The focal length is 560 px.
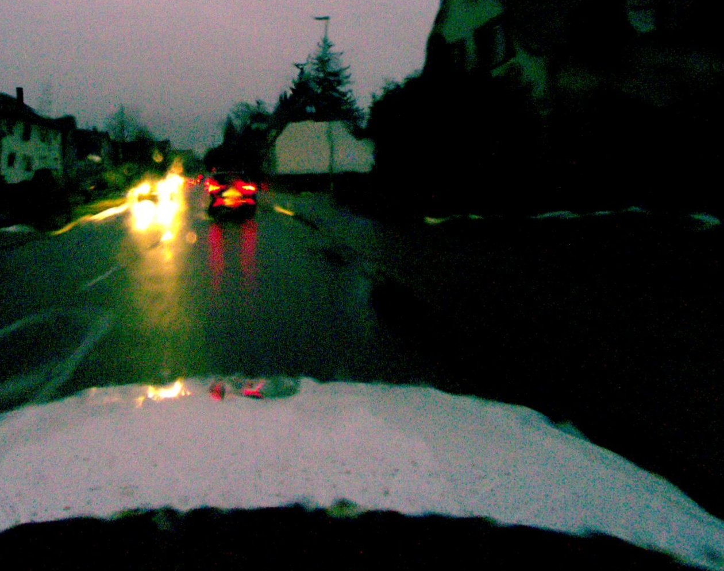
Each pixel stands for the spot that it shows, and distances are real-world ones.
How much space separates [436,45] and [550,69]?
5.23 meters

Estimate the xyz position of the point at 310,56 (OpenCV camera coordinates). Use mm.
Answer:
(-2209, -9977, 23709)

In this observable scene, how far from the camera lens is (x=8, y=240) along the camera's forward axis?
13679 millimetres

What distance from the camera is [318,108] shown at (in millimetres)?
60950

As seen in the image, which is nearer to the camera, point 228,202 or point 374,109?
point 374,109

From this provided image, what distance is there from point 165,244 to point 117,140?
5857 cm

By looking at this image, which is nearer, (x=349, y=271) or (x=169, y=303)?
(x=169, y=303)

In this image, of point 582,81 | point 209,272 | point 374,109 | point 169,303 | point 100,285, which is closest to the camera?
point 169,303

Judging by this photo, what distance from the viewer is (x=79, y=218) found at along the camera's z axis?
63.2 feet

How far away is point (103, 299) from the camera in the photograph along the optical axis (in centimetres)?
669

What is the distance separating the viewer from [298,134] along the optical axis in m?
60.0

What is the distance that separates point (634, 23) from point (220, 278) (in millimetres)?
16371

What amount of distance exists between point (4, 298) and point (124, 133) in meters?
63.4

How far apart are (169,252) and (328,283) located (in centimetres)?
443

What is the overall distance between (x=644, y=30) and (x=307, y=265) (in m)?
14.8

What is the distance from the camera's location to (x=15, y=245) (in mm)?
12738

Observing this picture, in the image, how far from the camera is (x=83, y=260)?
9.65 metres

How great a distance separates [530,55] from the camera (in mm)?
17974

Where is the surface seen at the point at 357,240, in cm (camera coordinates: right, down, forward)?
(-14, -98, 1265)

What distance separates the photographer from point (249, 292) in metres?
7.36

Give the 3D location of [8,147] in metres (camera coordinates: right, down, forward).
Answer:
(-29.82, -10.91, 41.50)

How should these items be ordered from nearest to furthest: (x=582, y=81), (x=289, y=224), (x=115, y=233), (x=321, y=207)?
(x=115, y=233), (x=582, y=81), (x=321, y=207), (x=289, y=224)

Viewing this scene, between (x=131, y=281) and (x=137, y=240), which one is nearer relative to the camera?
(x=131, y=281)
